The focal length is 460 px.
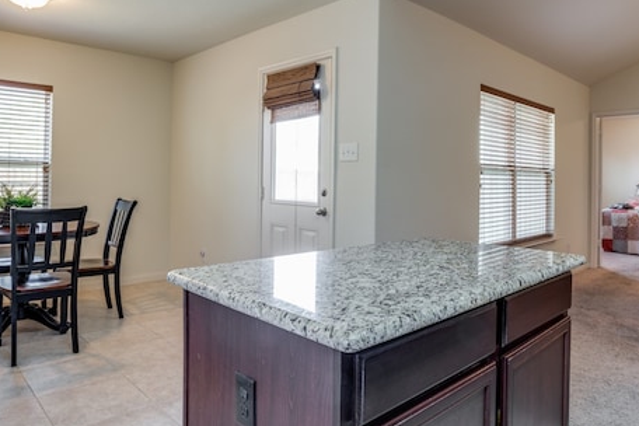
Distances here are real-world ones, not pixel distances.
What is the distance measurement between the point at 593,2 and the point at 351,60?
233 centimetres

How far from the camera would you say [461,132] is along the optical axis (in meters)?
3.93

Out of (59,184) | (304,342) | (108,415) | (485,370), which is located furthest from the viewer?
(59,184)

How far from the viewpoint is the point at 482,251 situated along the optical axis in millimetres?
1800

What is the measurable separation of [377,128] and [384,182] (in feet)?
1.25

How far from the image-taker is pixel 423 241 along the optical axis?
207 cm

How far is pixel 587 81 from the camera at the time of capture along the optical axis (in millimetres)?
5863

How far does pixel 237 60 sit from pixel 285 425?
386 centimetres

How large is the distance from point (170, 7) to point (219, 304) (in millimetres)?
3092

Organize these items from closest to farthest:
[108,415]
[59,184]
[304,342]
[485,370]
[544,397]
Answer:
[304,342] < [485,370] < [544,397] < [108,415] < [59,184]

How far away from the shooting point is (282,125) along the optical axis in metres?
3.87

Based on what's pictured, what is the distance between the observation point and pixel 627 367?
296 centimetres

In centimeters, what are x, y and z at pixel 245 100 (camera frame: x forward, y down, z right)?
(422, -105, -68)

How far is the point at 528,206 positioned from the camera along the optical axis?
5.13m

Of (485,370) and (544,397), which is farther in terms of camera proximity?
(544,397)

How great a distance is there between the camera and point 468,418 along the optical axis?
1225mm

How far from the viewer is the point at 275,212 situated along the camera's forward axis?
3954mm

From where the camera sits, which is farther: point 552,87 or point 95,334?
point 552,87

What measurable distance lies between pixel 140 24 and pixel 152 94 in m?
1.27

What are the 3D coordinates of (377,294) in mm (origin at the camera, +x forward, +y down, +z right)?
(1110, 192, 138)

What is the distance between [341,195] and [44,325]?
246 centimetres

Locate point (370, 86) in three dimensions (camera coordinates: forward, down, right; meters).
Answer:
(3.13, -0.88, 0.35)
